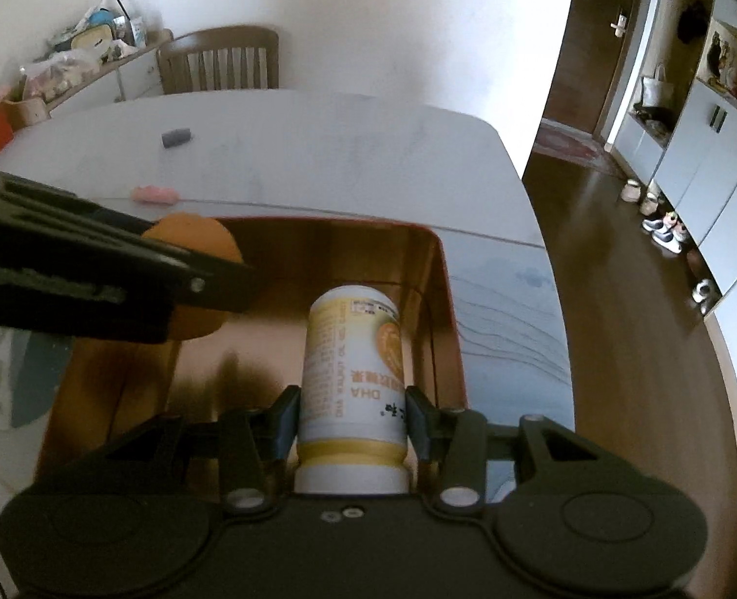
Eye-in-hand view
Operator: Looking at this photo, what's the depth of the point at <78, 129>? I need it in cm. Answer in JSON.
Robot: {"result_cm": 43.7}
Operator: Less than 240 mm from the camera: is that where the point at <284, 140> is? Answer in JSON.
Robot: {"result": false}
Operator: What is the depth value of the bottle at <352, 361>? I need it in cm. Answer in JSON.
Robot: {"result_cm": 12.1}
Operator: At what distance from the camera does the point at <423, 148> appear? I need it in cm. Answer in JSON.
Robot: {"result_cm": 37.0}
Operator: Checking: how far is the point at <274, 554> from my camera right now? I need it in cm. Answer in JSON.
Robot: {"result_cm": 4.2}
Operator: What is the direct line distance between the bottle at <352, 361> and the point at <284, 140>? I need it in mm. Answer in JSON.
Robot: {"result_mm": 329}
